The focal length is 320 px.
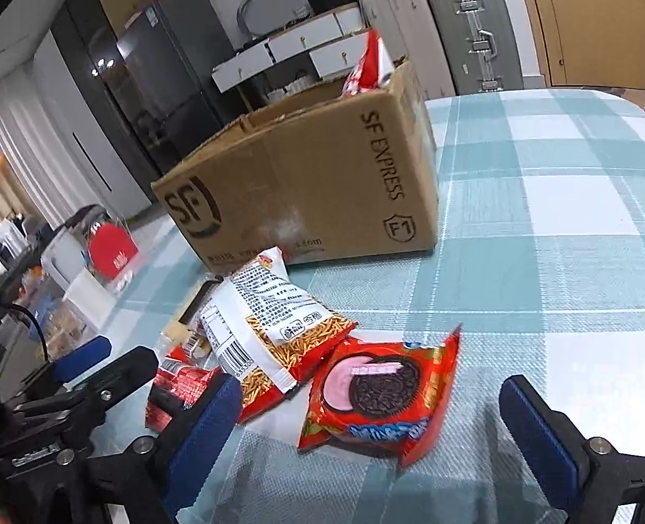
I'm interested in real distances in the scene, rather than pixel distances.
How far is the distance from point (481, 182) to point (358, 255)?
134mm

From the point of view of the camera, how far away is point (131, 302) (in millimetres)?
420

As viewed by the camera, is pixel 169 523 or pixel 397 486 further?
pixel 397 486

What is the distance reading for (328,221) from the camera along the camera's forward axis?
0.741 ft

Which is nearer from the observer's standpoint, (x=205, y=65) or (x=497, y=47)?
(x=497, y=47)

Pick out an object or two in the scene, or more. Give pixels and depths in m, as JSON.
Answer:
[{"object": "red cookie packet", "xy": [382, 394], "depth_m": 0.126}]

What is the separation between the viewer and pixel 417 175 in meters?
0.181

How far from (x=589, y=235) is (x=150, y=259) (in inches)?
23.12

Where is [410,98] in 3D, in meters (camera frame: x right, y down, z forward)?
(0.059, -0.119, 0.203)

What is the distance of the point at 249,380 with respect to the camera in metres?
0.169

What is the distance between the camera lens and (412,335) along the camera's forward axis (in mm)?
180

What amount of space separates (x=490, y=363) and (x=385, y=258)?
11.7cm

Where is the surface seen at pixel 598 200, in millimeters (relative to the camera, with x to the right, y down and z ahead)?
(215, -56, 182)

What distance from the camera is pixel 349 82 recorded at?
0.649 feet

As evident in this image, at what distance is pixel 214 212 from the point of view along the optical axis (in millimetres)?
256

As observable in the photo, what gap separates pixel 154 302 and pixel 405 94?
36.7cm

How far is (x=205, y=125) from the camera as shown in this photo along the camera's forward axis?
2.199 m

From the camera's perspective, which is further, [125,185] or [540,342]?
[125,185]
